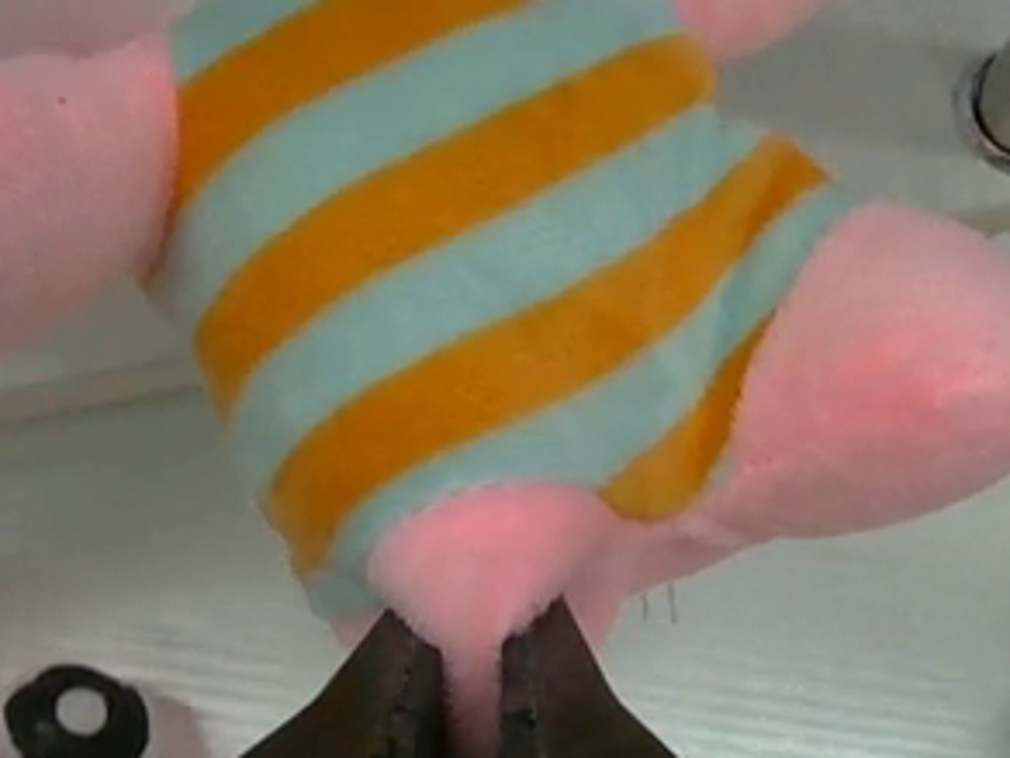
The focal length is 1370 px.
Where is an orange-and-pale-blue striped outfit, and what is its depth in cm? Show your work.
Position in the image: (479, 247)
Endpoints: (200, 366), (717, 107)
Apparent size = sqrt((717 - 200)^2 + (366 - 107)^2) = 578 px
Real size ≈ 6.3 cm
Depth = focal length * real size / apparent size = 1370 * 6.3 / 578 = 14.9 cm
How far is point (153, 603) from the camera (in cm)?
30.8
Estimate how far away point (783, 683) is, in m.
0.312
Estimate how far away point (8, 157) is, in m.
0.123
